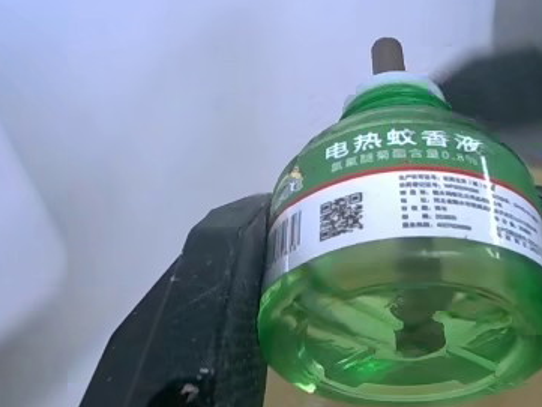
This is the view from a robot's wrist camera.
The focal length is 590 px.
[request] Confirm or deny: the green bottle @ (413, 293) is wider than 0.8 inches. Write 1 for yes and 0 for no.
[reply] 1
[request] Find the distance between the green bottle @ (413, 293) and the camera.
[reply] 2.8 inches
